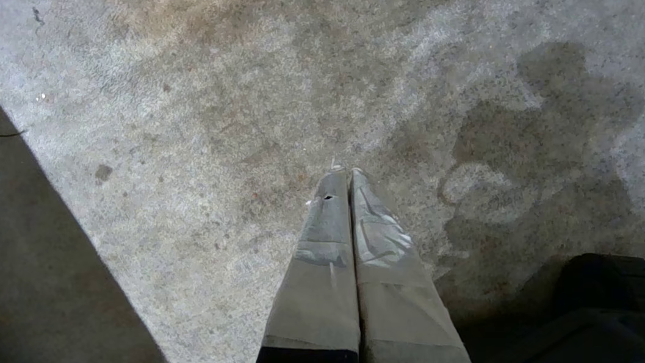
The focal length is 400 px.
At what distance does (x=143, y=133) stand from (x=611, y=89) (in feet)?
1.794

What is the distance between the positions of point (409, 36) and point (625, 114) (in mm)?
265

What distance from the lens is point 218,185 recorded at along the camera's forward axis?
1.600ft

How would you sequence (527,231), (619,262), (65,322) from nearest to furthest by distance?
(619,262) → (527,231) → (65,322)

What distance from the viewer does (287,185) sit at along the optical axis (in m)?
0.486

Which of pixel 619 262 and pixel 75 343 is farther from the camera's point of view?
pixel 75 343

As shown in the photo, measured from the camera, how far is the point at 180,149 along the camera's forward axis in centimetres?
48.0

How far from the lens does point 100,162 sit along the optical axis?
1.593ft

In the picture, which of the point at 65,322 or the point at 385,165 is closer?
the point at 385,165

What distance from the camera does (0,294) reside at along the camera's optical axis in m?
0.526

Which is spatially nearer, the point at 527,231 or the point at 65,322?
the point at 527,231

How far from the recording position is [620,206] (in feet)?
1.599

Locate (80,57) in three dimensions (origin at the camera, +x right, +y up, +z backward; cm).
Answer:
(-28.5, 14.6, -46.0)

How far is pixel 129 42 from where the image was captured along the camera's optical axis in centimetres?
45.5

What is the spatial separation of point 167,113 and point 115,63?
3.20 inches

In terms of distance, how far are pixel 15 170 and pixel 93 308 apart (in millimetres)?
208

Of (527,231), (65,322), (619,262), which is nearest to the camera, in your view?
(619,262)

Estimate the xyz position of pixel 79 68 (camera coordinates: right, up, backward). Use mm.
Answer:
(-289, 134, -462)

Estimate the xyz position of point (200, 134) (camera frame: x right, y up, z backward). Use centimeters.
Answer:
(-14.8, 5.7, -47.5)

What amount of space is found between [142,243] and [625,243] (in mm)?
613

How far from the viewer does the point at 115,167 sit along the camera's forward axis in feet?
1.596

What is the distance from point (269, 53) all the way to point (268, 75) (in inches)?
0.95

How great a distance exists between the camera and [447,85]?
0.460 metres
